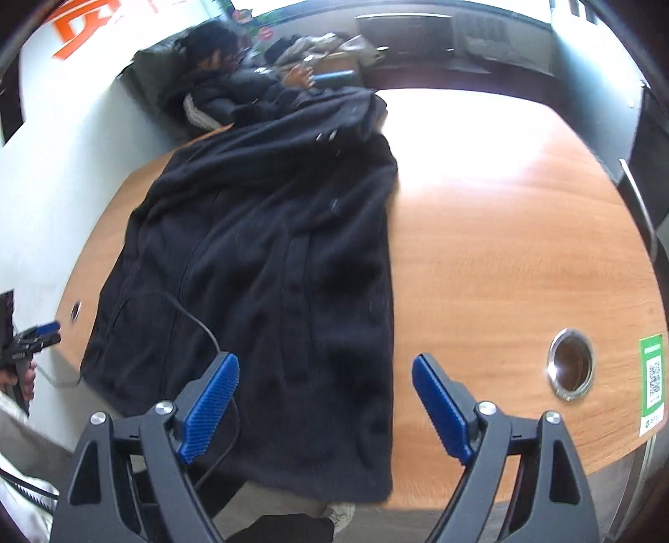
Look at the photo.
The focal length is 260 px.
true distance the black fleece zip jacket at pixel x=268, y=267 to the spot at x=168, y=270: 7.2 in
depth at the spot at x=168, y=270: 13.3 in
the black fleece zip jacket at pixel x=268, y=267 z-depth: 10.9 in
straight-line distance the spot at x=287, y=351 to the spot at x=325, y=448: 3.7 in
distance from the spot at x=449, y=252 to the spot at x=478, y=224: 2.1 in
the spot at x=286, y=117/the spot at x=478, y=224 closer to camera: the spot at x=478, y=224
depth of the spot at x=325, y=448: 7.2 in
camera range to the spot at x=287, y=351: 9.1 in
